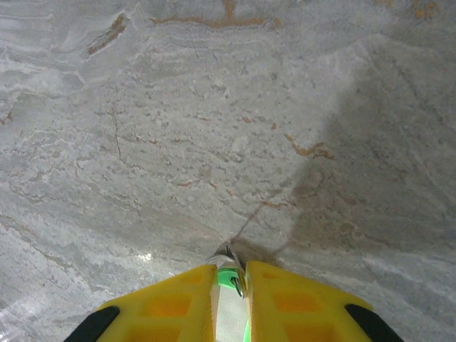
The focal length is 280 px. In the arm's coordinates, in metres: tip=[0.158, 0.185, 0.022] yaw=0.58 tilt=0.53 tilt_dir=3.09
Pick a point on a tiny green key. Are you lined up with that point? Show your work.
Tiny green key: at (228, 277)
Going straight down, the gripper lands at: (242, 265)
Error right in the image ≈ -0.005 m
Error up in the image ≈ -0.006 m
Image right, in the arm's axes = (cos(yaw), sin(yaw)) = (cos(0.58), sin(0.58)) = (0.836, 0.548)
Image up, in the arm's axes = (-sin(yaw), cos(yaw)) = (-0.548, 0.836)
Move = error right × image right + error up × image up = -0.005 × (0.836, 0.548) + (-0.006) × (-0.548, 0.836) = (-0.001, -0.008) m
Target = tip + move = (0.158, 0.185) + (-0.001, -0.008) = (0.157, 0.177) m
Length of the move = √((-0.001)² + (-0.008)²) = 0.008 m
Lined up (within 0.02 m)? 0.008 < 0.02, so yes
